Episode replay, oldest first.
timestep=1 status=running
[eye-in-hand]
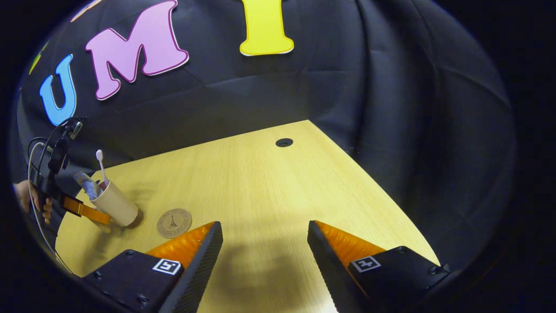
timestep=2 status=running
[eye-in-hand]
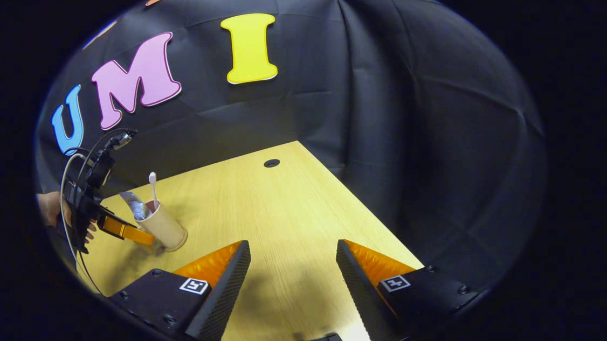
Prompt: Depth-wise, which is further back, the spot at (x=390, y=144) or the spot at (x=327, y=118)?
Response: spot at (x=327, y=118)

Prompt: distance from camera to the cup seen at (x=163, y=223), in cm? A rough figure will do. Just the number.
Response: 25

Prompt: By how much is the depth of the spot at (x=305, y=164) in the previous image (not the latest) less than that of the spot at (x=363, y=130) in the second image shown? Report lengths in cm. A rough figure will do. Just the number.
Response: 16

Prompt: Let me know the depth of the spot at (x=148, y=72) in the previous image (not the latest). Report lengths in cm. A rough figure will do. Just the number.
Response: 35

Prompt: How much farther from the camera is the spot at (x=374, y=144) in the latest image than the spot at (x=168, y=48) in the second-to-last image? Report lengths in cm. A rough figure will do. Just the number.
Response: 25

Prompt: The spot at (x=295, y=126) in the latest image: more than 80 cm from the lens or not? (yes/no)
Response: No

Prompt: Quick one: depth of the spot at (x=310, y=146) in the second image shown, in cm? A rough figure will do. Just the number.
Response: 69

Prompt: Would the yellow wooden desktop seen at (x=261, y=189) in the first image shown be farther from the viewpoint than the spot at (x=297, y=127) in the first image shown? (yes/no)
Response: No

